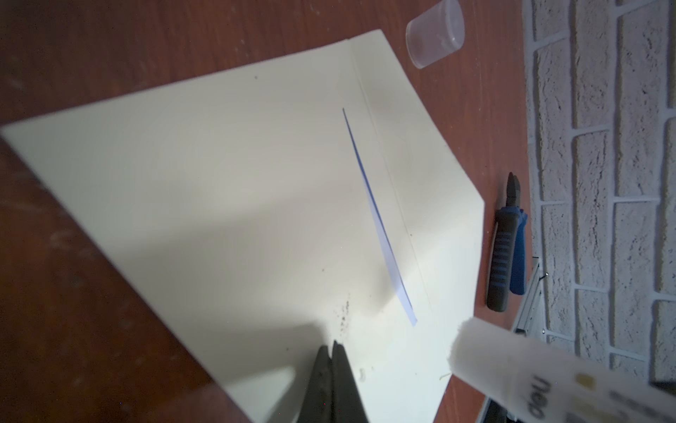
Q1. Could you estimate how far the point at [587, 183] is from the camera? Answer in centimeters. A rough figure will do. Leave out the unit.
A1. 41

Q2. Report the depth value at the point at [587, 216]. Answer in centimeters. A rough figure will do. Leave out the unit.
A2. 43

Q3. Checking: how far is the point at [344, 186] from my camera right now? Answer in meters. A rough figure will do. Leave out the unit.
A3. 0.11

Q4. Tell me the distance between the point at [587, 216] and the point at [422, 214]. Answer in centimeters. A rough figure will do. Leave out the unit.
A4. 49

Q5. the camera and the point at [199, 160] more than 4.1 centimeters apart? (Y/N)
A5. Y.

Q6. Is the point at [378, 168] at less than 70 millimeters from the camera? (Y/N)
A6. N.

